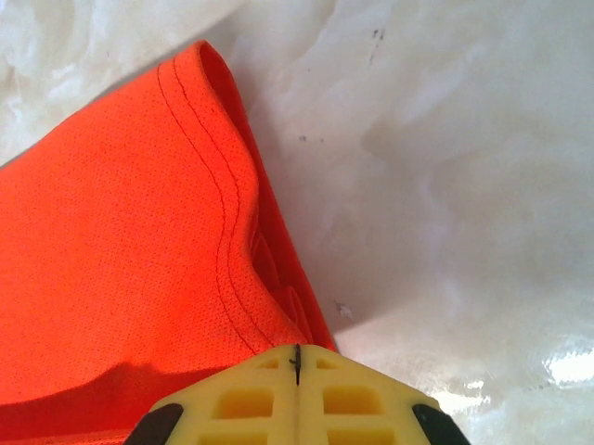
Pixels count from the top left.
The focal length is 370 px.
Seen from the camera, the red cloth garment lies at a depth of 13.5 centimetres.
